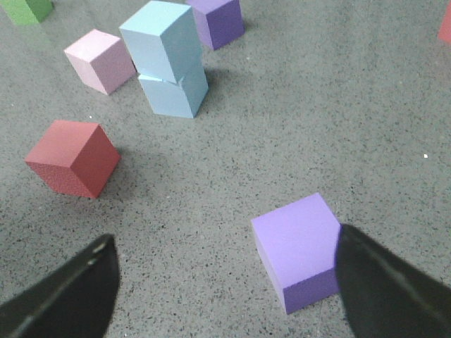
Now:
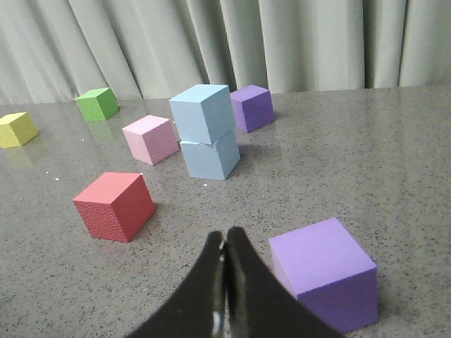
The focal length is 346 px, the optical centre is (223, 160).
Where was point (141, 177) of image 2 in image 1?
[99, 127]
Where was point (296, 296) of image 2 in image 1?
[282, 290]
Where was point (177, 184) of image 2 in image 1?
[141, 122]
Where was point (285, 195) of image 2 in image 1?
[259, 139]
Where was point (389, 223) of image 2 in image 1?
[365, 175]
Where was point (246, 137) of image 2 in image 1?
[212, 57]
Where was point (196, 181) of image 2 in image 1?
[162, 119]
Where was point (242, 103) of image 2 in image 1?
[207, 15]
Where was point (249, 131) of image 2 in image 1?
[215, 48]
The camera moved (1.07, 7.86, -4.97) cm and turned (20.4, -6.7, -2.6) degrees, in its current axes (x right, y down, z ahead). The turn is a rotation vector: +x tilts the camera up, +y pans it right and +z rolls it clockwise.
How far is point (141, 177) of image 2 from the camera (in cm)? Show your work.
Same point in image 1: (99, 127)
Lens distortion: small
Without the rotation = (99, 127) rotated by (-20.4, 6.7, 2.6) degrees = (139, 247)
Parallax in y = 247 - 177 = 70 px
Pixels from centre = 247 - 160 = 87 px
Depth = (focal length × move down - pixels from centre × move ahead) / parallax = (346 × 7.86 - 87 × (-4.97)) / 70 = (2719.56 - (-432.39)) / 70 = 3151.95 / 70 = 45.0 cm
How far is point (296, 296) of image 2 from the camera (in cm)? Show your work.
Same point in image 1: (282, 290)
Lens distortion: small
Without the rotation = (282, 290) rotated by (-20.4, 6.7, 2.6) degrees = (334, 473)
Parallax in y = 473 - 296 = 177 px
Pixels from centre = 473 - 160 = 313 px
Depth = (focal length × move down - pixels from centre × move ahead) / parallax = (346 × 7.86 - 313 × (-4.97)) / 177 = (2719.56 - (-1555.61)) / 177 = 4275.17 / 177 = 24.2 cm
